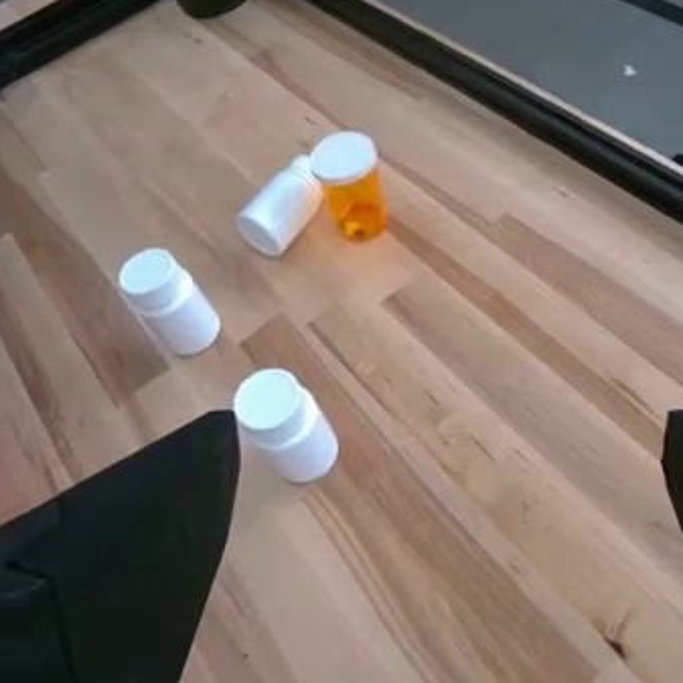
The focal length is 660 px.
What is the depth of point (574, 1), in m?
2.046
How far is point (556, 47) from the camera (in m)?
1.933
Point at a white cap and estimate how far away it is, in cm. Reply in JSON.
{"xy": [343, 157], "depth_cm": 43.5}
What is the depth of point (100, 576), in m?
0.065
